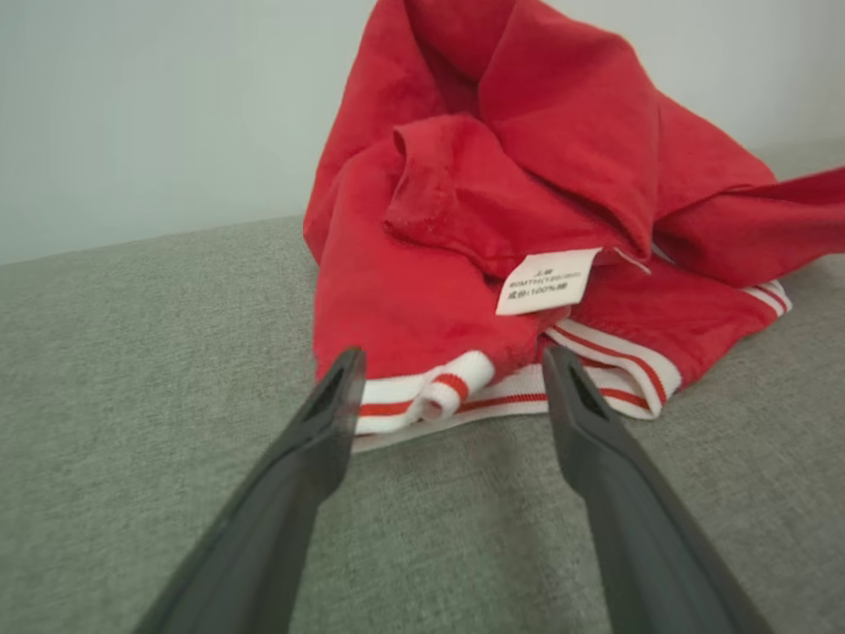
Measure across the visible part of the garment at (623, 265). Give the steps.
Actual span ≈ 11.9 cm
Edge pixels: (608, 32), (634, 417)
Apparent span = √((634 - 608)² + (417 - 32)²) = 386 px
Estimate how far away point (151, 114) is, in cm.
32.9
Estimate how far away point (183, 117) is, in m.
0.34
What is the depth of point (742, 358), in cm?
15.6
